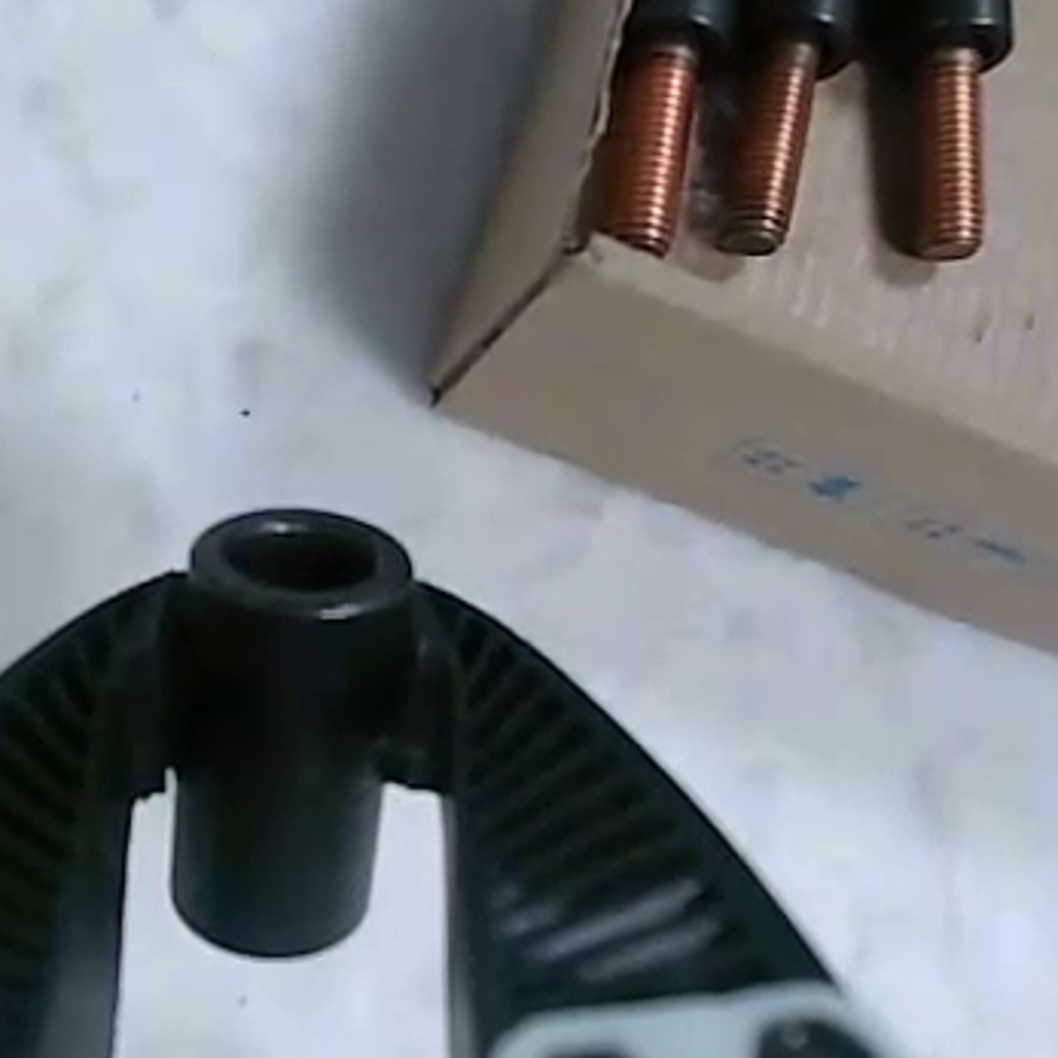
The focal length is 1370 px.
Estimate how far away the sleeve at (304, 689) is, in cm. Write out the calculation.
Physical size ≈ 4.2 cm
Edges: (297, 509), (315, 954)
Size in pixels = √((315 - 297)² + (954 - 509)²) = 445 px
Depth = focal length × physical size / size in pixels = 1370 × 4.2 / 445 = 12.9 cm
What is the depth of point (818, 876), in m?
0.178
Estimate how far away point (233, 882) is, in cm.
12.7
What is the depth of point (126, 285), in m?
0.186
